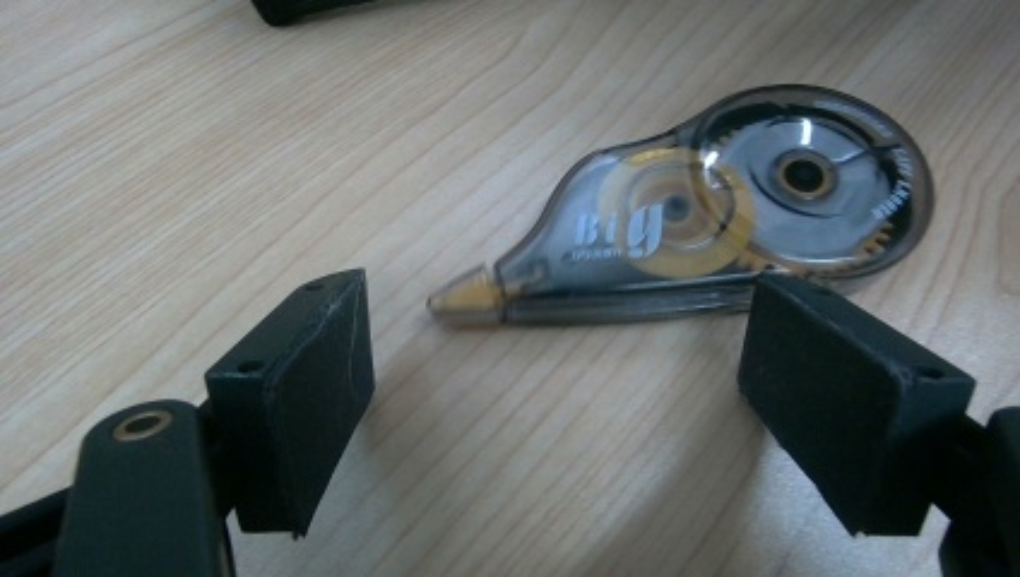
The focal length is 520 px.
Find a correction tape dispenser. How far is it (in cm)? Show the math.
Position in the image: (780, 186)
Edges: (662, 136), (691, 311)
Apparent size = √((691 − 662)² + (311 − 136)²) = 177 px
Actual size ≈ 3.9 cm
Depth = focal length × actual size / apparent size = 520 × 3.9 / 177 = 11.5 cm
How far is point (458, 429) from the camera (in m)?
0.101
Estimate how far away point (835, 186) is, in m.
0.105
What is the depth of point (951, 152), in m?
0.122
